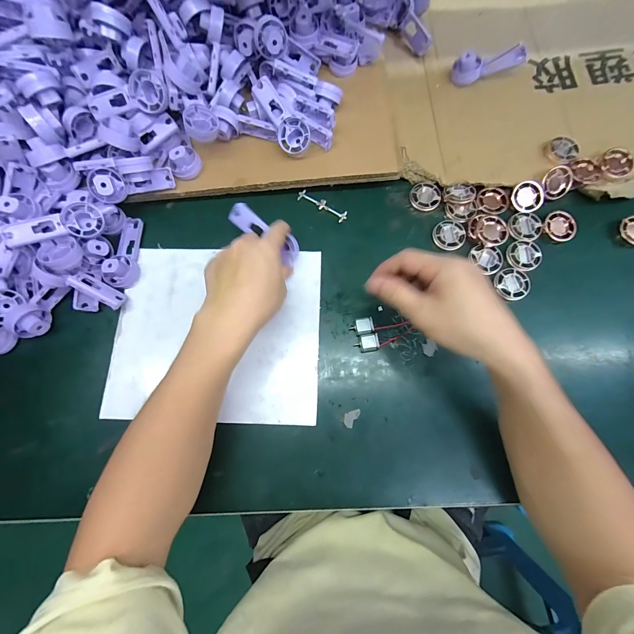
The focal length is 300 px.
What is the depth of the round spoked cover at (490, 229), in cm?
36.7
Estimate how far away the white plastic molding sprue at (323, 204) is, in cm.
40.1
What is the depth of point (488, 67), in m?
0.40
